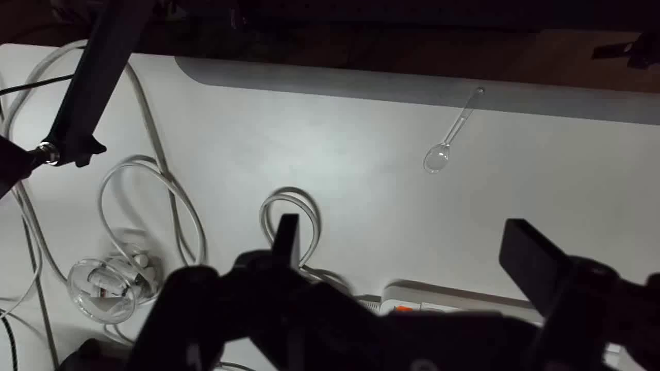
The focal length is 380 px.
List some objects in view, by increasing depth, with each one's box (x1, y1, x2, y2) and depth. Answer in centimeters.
clear plastic spoon: [424, 87, 485, 174], 49.3 cm
white power strip: [380, 281, 622, 368], 54.4 cm
white cable: [259, 187, 321, 268], 57.4 cm
white cable: [103, 324, 135, 347], 71.4 cm

